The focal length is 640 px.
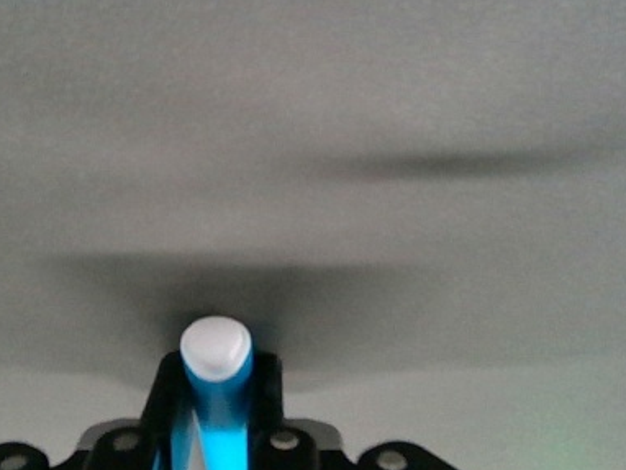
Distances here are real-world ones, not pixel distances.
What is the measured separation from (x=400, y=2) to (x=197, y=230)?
5.5 centimetres

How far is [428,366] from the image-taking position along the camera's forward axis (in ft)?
0.525

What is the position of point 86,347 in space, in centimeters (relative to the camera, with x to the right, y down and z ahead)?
(-5.3, 2.6, 14.6)

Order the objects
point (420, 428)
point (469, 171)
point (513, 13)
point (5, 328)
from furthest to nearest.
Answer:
point (420, 428) > point (5, 328) > point (469, 171) > point (513, 13)

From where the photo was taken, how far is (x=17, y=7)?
7.7cm

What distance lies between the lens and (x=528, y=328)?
0.148m

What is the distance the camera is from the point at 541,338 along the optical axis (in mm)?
152

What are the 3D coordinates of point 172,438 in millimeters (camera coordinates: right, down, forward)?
(-30, 42, 135)

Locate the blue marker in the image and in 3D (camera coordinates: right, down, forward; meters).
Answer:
[215,413], at (-0.022, 0.040, 0.146)

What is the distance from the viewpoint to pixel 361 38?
85mm

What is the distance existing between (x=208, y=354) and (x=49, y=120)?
0.063 metres

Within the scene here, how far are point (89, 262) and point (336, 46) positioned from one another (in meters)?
0.066

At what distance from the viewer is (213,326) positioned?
0.138 meters

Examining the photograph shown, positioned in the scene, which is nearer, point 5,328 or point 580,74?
point 580,74

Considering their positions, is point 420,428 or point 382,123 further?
point 420,428

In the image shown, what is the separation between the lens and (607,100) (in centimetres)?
9.7

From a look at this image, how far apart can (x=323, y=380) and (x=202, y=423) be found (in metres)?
0.032

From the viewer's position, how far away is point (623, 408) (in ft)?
0.603
